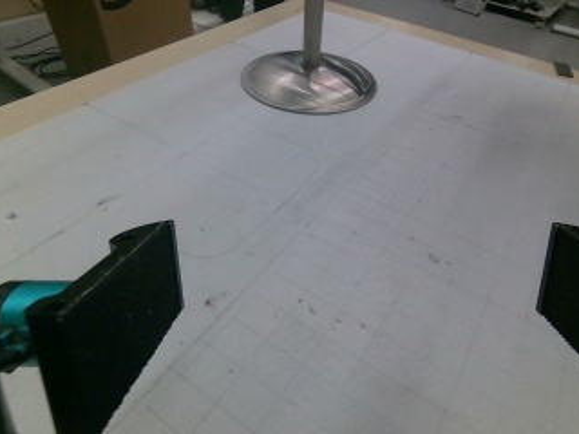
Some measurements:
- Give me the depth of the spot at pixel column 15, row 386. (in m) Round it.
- approximately 0.20 metres
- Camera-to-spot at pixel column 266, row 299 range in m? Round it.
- approximately 0.23 metres
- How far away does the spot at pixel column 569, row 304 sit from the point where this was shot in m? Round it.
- approximately 0.07 metres
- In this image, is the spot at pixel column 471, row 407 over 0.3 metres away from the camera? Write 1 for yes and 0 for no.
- 0
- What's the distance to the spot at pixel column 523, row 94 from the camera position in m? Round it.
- approximately 0.44 metres
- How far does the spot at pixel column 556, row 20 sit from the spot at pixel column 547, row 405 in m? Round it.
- approximately 3.28 metres
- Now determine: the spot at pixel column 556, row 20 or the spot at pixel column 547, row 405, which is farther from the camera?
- the spot at pixel column 556, row 20
